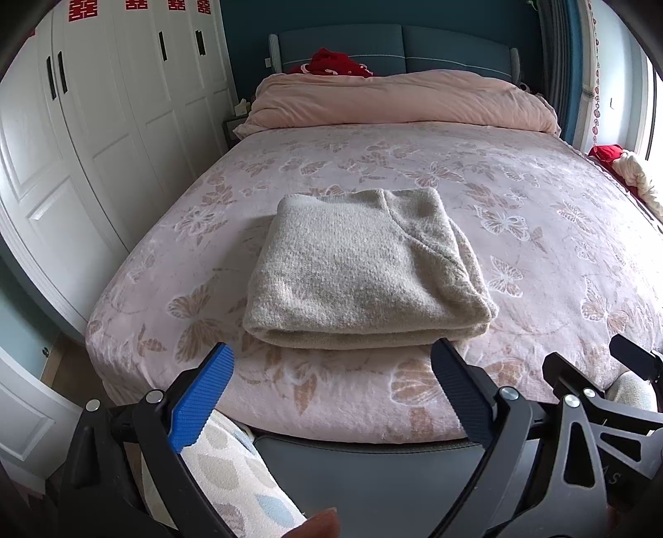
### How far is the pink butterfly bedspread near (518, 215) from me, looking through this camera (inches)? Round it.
about 16 in

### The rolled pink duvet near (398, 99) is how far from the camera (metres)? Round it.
about 0.85 m

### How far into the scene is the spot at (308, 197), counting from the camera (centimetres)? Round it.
about 37 cm

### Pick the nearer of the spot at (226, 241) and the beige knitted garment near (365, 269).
the beige knitted garment near (365, 269)

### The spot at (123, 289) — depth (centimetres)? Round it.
about 35 cm

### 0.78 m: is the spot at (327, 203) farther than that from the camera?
no

